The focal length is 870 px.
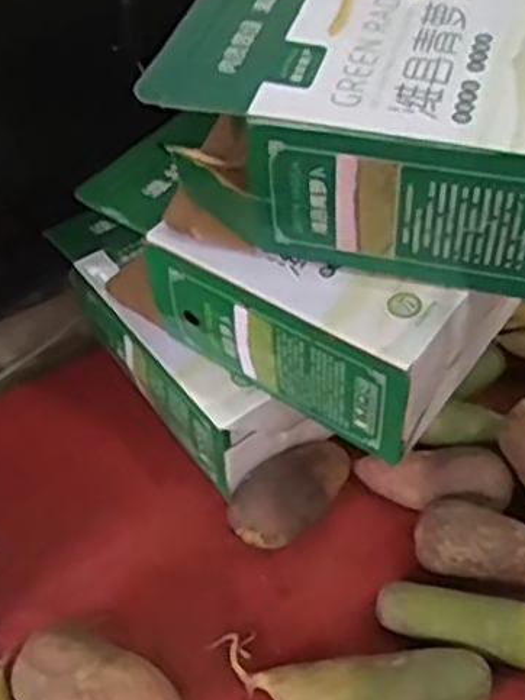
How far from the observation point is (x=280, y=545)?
84.8cm

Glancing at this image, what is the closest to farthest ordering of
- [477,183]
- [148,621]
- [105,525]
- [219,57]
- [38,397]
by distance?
[477,183] < [219,57] < [148,621] < [105,525] < [38,397]

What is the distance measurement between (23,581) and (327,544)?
29.5 centimetres

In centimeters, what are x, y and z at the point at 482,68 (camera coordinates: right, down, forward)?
(16.6, -21.1, 65.8)

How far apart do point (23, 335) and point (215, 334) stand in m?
0.34

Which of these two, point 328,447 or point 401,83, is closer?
point 401,83

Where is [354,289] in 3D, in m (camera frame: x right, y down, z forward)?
(0.075, -0.049, 0.709)

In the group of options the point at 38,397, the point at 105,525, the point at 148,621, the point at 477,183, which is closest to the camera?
the point at 477,183

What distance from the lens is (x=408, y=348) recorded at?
0.67m

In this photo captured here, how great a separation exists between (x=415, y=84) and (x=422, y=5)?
4.52 inches

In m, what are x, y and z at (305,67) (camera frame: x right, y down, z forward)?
(0.033, -0.214, 0.672)

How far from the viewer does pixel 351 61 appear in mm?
674

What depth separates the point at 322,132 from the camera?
2.026 ft

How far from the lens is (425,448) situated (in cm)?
88.6

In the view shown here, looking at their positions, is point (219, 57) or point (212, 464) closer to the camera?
point (219, 57)

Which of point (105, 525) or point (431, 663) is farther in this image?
point (105, 525)

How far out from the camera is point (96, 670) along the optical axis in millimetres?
713

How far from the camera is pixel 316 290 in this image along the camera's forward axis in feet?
2.34

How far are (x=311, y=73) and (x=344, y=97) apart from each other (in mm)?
40

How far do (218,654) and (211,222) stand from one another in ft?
1.26

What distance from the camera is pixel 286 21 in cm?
71.5

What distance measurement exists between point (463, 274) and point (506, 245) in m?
0.04

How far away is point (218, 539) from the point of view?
85.5 centimetres
